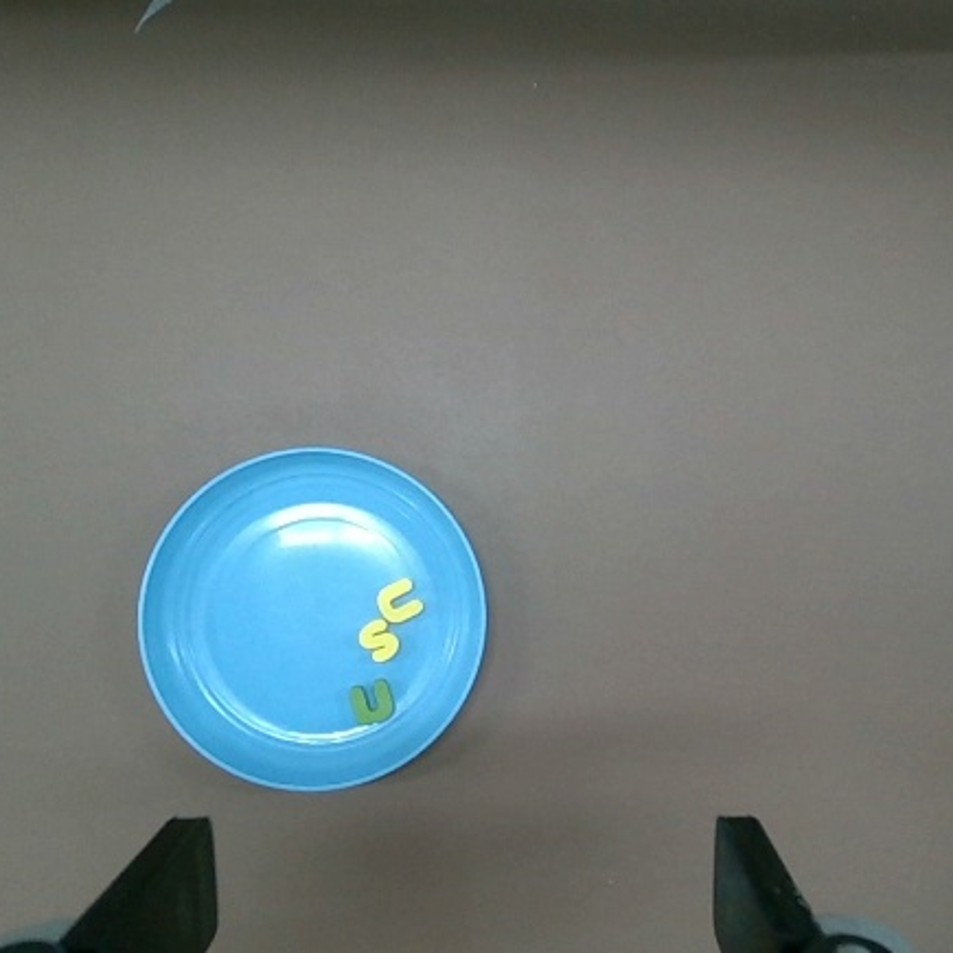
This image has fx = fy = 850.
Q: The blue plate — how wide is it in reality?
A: 197 mm
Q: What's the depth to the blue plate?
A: 510 mm
